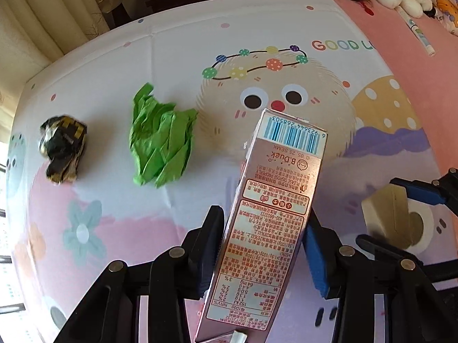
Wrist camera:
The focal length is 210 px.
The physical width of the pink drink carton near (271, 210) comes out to 1.4 in.
